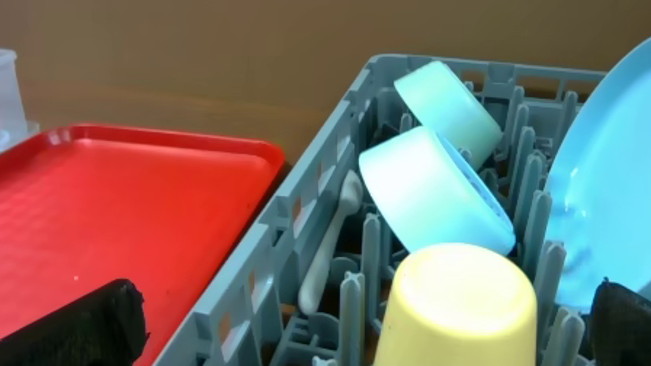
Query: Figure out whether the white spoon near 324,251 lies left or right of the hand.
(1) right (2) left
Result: (2) left
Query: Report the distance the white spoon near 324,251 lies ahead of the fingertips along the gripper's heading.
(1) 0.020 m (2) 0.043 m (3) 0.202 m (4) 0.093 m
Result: (3) 0.202 m
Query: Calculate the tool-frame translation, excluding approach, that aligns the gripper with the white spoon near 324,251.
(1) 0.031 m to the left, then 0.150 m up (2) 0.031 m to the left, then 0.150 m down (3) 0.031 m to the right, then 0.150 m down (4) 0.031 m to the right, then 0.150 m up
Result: (2) 0.031 m to the left, then 0.150 m down
